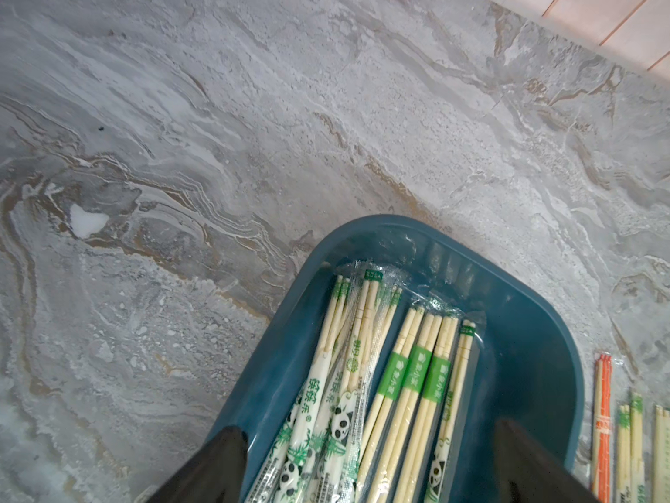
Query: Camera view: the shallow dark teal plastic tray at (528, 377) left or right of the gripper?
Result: right
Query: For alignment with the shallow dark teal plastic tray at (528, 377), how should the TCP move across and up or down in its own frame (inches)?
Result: right by 3.9 inches and down by 2.0 inches
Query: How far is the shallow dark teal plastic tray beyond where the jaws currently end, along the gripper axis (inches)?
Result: 2.8 inches
